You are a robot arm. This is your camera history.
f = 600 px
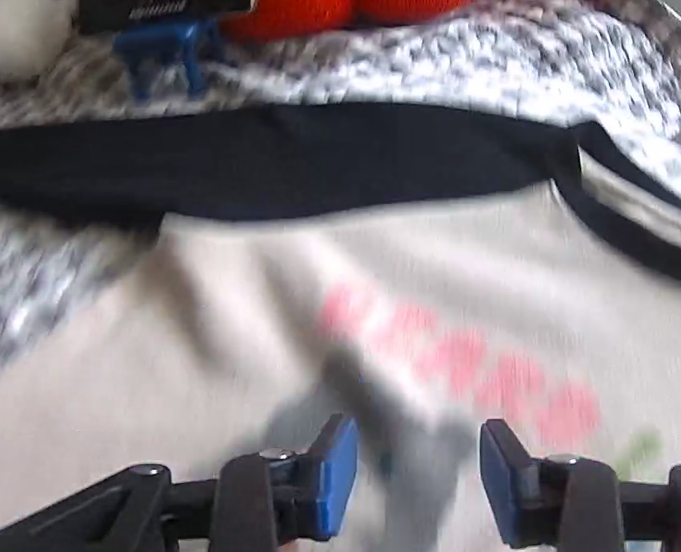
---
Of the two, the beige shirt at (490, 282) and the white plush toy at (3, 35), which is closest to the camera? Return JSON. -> {"value": "beige shirt"}
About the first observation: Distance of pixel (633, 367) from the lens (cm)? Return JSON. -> {"value_cm": 19.7}
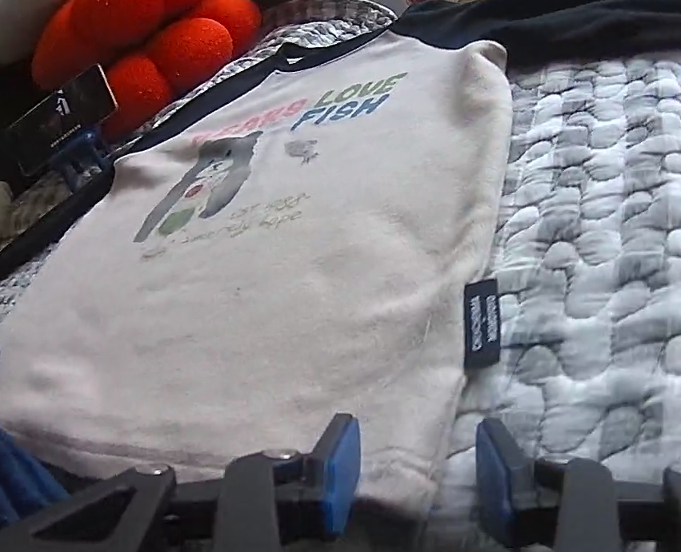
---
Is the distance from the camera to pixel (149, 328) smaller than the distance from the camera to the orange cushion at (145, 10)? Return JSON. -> {"value": true}
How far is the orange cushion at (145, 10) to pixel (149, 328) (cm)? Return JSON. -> {"value_cm": 58.3}
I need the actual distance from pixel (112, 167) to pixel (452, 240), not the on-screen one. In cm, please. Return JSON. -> {"value_cm": 42.2}
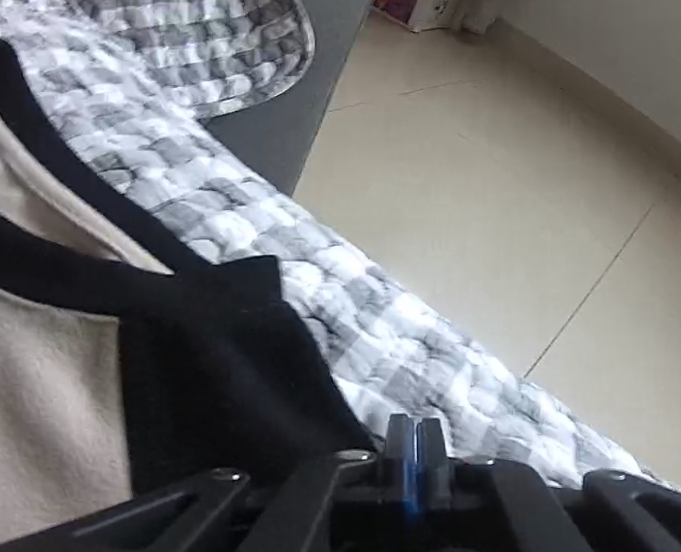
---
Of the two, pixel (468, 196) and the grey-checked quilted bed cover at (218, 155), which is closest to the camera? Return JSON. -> {"value": "grey-checked quilted bed cover at (218, 155)"}
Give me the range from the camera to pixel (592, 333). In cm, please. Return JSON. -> {"value_cm": 92.2}
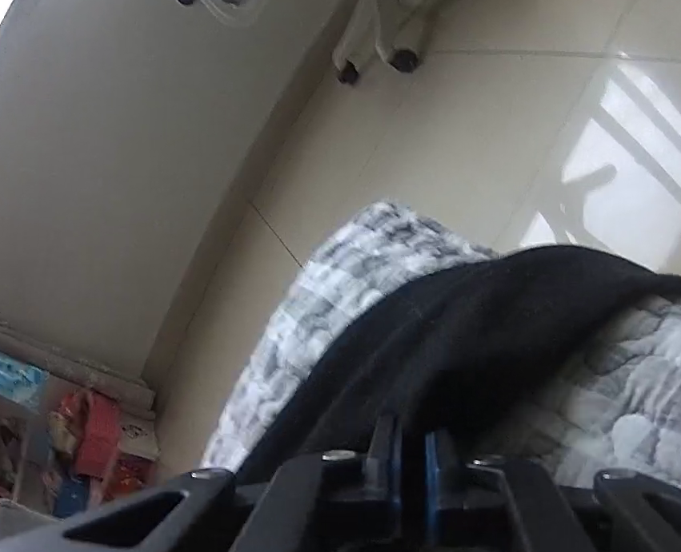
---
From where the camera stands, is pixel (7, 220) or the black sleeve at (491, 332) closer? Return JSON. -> {"value": "black sleeve at (491, 332)"}
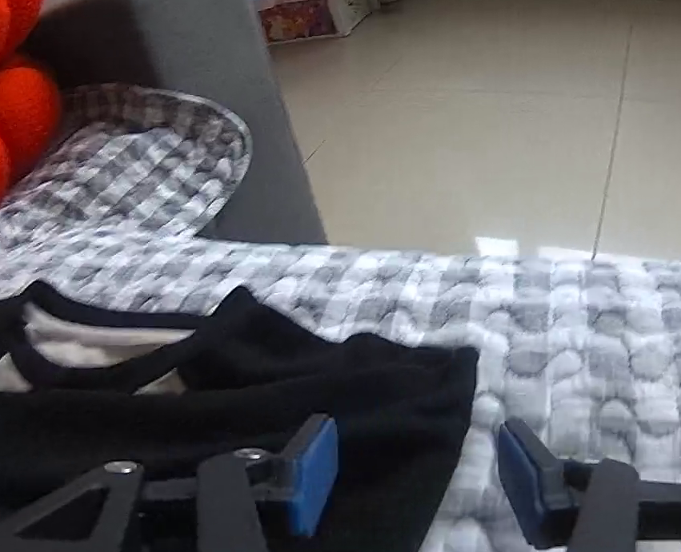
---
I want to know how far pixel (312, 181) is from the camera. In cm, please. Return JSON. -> {"value_cm": 117.0}
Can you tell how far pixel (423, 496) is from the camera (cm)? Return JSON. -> {"value_cm": 18.0}
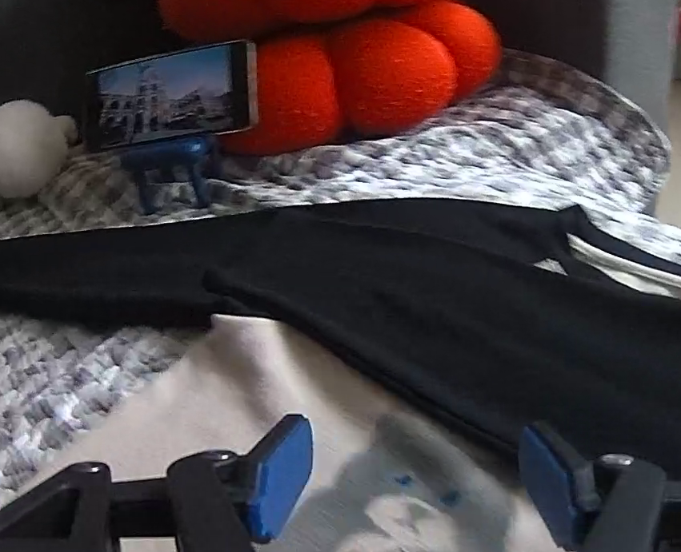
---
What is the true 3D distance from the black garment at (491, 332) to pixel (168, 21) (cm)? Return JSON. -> {"value_cm": 46.4}
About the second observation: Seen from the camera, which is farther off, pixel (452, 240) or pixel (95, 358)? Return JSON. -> {"value": "pixel (95, 358)"}
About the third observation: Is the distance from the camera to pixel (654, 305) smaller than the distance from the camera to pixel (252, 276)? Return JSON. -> {"value": false}
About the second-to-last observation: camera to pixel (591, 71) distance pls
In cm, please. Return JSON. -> {"value_cm": 123.3}
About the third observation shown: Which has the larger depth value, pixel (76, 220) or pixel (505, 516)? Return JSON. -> {"value": "pixel (76, 220)"}
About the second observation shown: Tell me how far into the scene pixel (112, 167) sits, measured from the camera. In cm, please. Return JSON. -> {"value_cm": 54.9}
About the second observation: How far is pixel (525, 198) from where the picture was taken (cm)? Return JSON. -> {"value_cm": 24.2}
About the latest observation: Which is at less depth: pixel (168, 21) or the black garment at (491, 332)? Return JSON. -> {"value": "black garment at (491, 332)"}
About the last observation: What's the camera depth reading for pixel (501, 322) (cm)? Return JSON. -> {"value_cm": 26.6}
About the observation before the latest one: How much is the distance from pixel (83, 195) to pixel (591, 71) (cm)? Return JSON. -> {"value_cm": 116.2}
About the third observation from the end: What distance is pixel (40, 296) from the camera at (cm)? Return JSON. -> {"value_cm": 192.5}
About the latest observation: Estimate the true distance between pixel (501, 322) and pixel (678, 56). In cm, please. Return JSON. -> {"value_cm": 185.8}
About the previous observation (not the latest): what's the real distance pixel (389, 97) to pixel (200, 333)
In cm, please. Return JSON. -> {"value_cm": 119.3}
